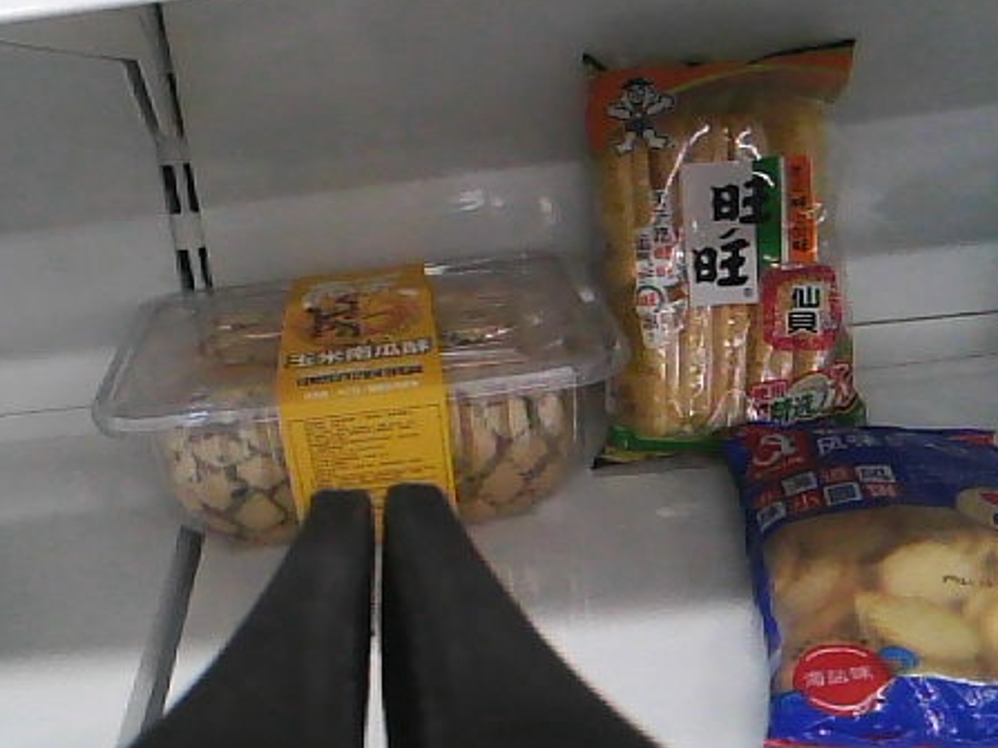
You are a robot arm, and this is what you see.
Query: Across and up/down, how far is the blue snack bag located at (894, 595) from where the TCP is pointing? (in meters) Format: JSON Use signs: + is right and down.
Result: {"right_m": 0.193, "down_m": 0.176}
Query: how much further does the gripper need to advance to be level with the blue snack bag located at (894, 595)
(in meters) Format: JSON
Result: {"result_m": 0.233}
